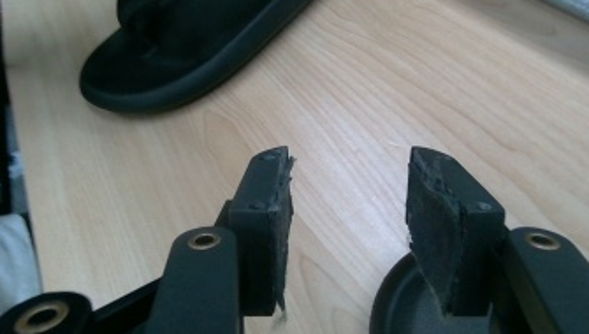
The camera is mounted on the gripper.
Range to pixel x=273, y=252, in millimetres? Approximately 76 millimetres.
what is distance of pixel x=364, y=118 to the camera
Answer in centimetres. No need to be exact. Approximately 24 centimetres.
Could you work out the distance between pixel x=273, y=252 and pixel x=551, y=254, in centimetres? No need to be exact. Approximately 5 centimetres.
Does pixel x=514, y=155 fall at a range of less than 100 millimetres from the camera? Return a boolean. False
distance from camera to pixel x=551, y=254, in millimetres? Approximately 64 millimetres.
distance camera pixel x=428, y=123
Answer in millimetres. Approximately 225 millimetres.
